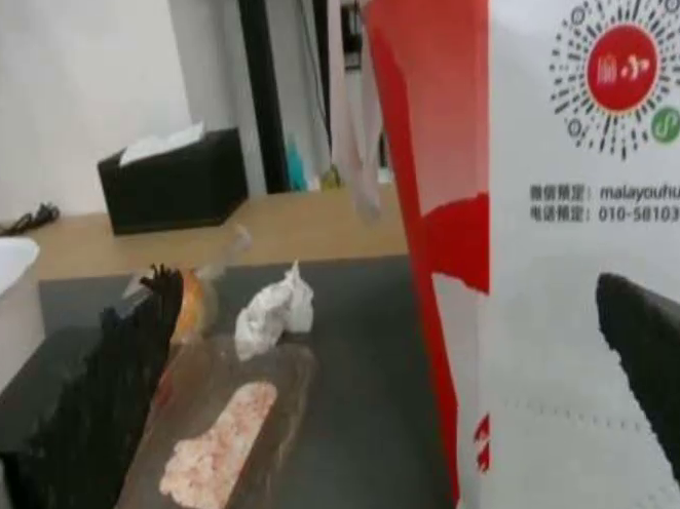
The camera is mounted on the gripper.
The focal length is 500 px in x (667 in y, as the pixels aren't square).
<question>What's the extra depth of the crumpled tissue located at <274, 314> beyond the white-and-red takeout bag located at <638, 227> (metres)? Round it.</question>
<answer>about 0.31 meters</answer>
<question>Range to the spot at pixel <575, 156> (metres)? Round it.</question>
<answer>about 0.18 meters</answer>
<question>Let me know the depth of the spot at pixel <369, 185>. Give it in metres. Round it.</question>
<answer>about 0.33 meters</answer>
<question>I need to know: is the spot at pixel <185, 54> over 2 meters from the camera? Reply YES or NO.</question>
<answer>NO</answer>
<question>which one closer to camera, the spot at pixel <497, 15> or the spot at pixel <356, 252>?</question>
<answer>the spot at pixel <497, 15></answer>
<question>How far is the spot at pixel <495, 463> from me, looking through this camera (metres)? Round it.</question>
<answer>about 0.22 meters</answer>
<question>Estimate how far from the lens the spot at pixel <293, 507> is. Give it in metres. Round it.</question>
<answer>about 0.33 meters</answer>
